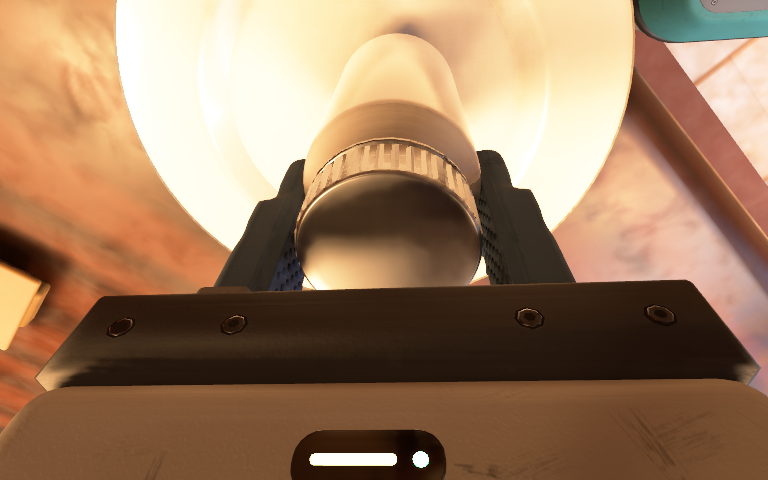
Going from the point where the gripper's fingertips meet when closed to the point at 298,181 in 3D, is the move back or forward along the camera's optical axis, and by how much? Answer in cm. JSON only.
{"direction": "back", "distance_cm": 1.9}

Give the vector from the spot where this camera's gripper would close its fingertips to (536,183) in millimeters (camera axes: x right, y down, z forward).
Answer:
(84, -9, 85)

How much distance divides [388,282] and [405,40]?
11.8 cm

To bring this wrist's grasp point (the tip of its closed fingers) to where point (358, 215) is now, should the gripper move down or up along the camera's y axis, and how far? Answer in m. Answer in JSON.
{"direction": "down", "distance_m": 0.018}

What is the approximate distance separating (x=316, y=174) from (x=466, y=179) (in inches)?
1.66

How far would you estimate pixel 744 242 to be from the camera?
289mm

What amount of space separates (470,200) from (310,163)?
5.0 cm

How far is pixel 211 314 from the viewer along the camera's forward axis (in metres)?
0.08

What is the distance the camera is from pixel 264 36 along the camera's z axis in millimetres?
215

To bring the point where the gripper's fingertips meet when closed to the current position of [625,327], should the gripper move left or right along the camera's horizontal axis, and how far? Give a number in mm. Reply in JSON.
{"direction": "right", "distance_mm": 34}

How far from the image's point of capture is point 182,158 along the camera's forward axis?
244 millimetres

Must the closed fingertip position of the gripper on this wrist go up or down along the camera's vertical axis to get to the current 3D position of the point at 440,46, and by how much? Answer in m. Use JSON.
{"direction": "up", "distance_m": 0.074}

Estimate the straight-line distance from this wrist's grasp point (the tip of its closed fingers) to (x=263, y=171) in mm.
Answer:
126

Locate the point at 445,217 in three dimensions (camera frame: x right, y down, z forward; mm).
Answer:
(14, -5, 100)

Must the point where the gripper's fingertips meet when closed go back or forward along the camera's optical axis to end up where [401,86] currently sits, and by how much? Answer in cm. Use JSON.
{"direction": "back", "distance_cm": 3.4}

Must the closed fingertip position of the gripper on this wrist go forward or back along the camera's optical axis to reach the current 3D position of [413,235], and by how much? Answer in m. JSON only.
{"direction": "back", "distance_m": 0.059}

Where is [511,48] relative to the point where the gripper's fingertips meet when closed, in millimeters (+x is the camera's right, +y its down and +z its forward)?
(60, -73, 52)

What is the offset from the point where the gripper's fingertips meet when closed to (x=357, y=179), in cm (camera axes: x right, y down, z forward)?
(-1.0, 1.0, -6.7)

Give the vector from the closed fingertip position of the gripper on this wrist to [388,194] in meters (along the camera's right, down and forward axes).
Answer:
(-0.003, 0.013, -0.066)

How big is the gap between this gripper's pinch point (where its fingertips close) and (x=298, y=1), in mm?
111
